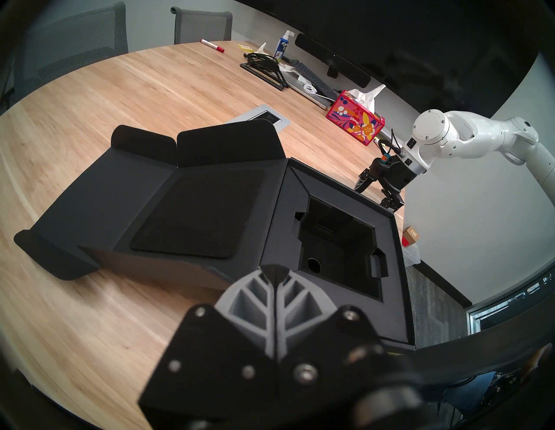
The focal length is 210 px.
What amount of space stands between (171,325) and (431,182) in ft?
5.222

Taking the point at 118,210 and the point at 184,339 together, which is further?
the point at 118,210

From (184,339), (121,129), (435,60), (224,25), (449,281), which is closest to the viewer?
(184,339)

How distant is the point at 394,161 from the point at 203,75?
68.0 centimetres

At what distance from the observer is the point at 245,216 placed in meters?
0.244

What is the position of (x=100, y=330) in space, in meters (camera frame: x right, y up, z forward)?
(-0.222, -0.148, 0.220)

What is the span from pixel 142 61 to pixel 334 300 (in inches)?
34.54

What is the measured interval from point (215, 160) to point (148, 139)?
134mm

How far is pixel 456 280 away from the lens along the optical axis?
1.653 meters

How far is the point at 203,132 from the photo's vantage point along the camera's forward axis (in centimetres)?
31.4

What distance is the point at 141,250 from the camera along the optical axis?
0.788ft

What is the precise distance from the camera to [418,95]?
94.3 cm

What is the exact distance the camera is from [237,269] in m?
0.197

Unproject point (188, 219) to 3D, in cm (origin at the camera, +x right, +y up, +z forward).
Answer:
(-11.0, -0.7, 26.0)

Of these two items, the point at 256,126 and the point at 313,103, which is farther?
the point at 313,103

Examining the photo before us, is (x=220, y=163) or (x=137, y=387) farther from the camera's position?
(x=220, y=163)

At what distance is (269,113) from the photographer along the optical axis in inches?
27.83

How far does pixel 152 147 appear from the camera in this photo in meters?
0.358

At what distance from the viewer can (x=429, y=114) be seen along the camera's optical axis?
0.392 meters

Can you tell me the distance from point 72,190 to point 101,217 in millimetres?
88

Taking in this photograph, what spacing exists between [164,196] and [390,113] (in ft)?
4.251

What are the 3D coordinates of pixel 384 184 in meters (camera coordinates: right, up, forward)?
(0.256, 0.069, 0.483)

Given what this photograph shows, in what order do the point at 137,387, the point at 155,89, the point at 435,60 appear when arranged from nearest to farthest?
1. the point at 137,387
2. the point at 155,89
3. the point at 435,60
